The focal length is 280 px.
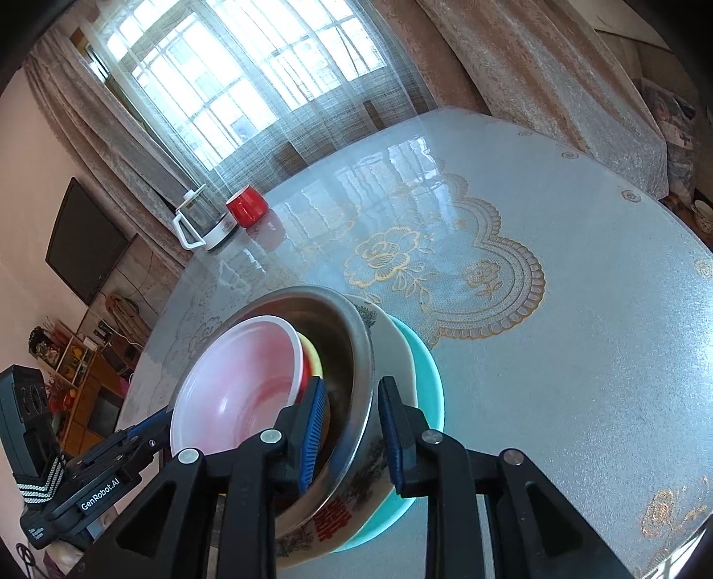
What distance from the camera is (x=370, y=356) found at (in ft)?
0.40

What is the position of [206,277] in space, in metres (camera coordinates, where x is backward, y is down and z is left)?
(-0.577, -0.079, 0.338)

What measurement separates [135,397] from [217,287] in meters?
0.30

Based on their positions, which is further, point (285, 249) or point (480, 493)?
point (285, 249)

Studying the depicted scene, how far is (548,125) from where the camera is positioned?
52.4 centimetres

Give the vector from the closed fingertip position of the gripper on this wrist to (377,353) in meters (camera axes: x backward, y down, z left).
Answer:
(-0.019, -0.013, -0.013)

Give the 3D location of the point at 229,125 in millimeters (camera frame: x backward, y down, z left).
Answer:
(-924, -823, 539)

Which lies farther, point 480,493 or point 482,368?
point 482,368

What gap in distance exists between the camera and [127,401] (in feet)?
1.43

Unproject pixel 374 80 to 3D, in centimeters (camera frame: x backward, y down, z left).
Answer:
(-75.6, -86.5, -8.9)

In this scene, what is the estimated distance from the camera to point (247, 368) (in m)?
0.19

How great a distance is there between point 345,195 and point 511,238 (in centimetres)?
32.0

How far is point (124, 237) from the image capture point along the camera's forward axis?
3.722 feet

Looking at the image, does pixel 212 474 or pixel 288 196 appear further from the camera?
pixel 288 196

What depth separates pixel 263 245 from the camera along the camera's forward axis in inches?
19.62

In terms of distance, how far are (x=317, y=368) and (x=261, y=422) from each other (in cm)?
8.9

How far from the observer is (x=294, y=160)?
3.274 ft

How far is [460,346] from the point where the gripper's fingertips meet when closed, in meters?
0.09

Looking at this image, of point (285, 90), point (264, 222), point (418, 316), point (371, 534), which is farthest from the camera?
point (285, 90)

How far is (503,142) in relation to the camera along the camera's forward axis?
333 mm

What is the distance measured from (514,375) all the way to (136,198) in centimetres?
145.8

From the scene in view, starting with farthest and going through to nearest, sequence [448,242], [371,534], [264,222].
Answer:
[264,222], [448,242], [371,534]

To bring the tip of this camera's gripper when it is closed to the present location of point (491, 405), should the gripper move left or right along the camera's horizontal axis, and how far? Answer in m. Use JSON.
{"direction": "right", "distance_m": 0.085}

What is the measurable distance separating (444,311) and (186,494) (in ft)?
0.66

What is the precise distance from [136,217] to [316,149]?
927mm

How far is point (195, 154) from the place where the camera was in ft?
3.10

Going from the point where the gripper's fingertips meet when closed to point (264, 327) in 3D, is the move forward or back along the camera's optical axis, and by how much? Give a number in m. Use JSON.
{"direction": "forward", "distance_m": 0.043}
